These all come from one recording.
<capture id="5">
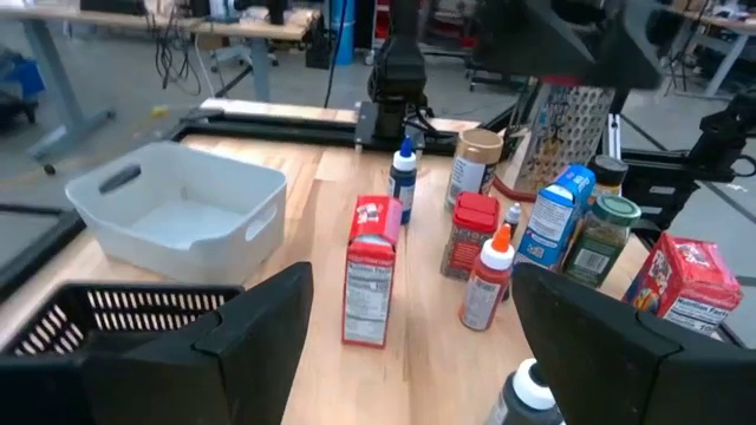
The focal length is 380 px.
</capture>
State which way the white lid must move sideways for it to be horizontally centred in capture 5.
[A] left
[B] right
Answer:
[A]
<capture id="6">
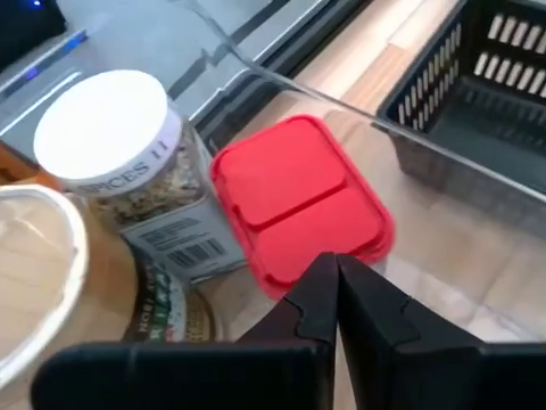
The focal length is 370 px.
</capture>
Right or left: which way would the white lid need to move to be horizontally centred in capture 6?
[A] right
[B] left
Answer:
[A]
